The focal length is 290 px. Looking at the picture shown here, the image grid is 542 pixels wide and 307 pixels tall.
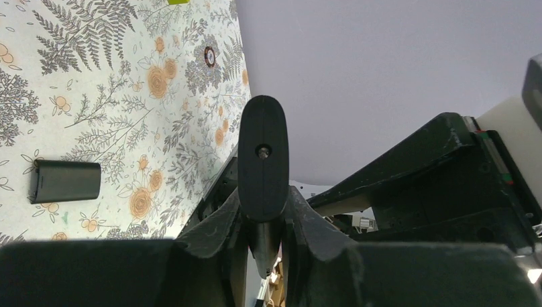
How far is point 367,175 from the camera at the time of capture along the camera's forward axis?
0.17 m

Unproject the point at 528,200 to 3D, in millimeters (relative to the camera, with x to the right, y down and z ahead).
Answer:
(123, 22, 135)

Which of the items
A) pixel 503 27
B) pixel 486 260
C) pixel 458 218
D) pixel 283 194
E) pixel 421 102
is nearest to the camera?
pixel 486 260

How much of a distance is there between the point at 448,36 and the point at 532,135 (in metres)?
0.62

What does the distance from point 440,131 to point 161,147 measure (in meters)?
0.38

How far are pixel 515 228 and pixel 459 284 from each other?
0.13 meters

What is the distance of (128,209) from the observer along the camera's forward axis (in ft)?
1.21

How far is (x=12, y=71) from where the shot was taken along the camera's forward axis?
238mm

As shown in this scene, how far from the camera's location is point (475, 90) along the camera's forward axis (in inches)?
26.70

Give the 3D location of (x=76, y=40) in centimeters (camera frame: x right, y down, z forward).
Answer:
(-19.8, -11.5, 29.1)

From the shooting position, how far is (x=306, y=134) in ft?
2.83

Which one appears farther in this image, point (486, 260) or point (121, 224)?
point (121, 224)

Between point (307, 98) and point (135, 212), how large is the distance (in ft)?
1.82

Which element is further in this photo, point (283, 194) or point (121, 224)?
point (121, 224)

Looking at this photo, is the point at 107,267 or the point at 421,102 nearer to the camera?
the point at 107,267

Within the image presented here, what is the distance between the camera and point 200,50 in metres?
0.53

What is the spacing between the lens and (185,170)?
0.49 metres

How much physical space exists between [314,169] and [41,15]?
0.78m

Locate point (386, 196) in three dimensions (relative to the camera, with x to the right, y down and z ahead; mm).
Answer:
(75, 28, 187)

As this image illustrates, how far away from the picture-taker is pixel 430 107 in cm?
72.9

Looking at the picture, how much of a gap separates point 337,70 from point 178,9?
1.383 feet

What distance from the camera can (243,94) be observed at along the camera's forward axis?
75.1cm

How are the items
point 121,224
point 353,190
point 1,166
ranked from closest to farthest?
point 353,190, point 1,166, point 121,224
